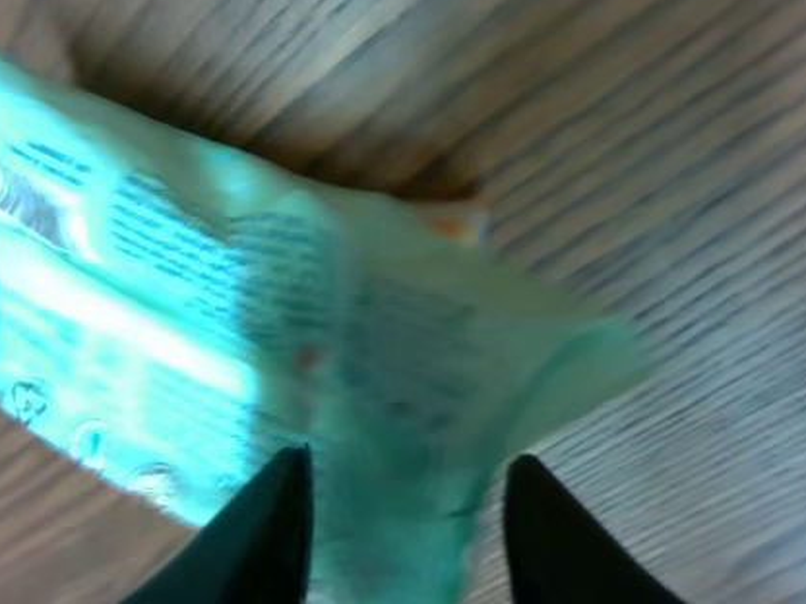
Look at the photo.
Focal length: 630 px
**So is the teal packet left of the fingers, or right of them?**
left

**what depth is the teal packet at**
around 109 millimetres

